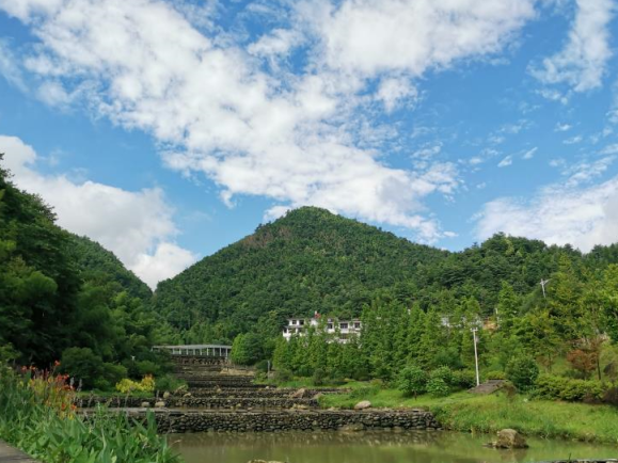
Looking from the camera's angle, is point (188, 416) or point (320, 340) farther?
point (320, 340)

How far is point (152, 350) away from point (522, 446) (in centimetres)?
3089

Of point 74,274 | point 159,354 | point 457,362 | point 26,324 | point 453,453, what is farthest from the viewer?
point 159,354

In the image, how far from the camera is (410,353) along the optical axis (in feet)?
105

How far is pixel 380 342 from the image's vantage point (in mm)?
36597

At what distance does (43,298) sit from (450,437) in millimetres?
17530

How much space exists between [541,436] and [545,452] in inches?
129

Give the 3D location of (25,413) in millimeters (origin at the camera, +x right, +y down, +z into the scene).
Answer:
(-4515, 2898, 8181)

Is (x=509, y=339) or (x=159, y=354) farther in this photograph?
(x=159, y=354)

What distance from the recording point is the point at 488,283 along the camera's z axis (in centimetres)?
6517

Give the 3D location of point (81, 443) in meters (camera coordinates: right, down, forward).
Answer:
(-2.41, 2.25, 5.44)

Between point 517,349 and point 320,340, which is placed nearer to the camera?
point 517,349

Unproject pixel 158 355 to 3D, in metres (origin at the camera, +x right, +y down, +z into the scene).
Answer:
(-11.33, 9.38, 38.49)

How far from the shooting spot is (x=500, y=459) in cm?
1340

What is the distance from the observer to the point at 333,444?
56.3ft

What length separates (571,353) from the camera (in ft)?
73.6

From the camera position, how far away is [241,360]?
58.0 metres

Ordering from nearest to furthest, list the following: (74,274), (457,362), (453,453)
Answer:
1. (453,453)
2. (74,274)
3. (457,362)

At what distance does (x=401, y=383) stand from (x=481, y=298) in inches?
1462

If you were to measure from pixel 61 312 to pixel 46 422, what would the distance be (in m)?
19.6

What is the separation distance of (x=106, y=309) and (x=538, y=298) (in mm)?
31145

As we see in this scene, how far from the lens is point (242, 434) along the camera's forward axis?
774 inches

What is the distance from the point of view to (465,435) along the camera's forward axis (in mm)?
18436
